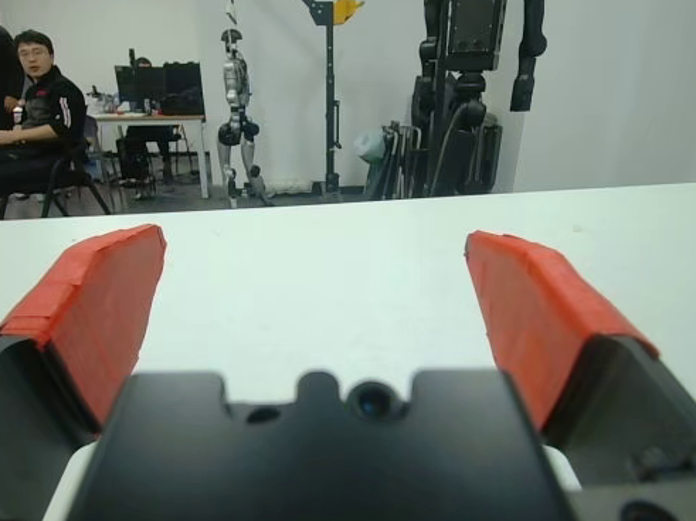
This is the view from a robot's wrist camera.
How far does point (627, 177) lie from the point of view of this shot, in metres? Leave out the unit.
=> 2.630
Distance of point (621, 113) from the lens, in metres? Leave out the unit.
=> 2.505
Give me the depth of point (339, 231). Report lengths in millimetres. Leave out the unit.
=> 562
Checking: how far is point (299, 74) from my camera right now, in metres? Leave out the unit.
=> 3.233
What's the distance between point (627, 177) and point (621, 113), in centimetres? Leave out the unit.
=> 37.1
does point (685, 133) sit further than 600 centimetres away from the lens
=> no
